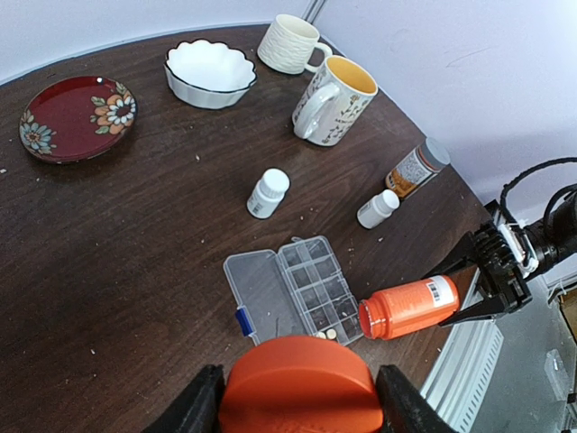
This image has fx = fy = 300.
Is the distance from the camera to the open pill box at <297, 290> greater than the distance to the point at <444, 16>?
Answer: no
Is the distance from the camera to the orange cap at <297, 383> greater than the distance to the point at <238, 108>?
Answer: no
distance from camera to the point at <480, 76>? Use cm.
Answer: Estimated at 54.8 cm.
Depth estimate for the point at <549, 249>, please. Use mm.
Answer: Maybe 245 mm.
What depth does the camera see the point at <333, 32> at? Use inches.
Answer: Approximately 28.8 in.
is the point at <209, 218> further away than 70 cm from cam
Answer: no
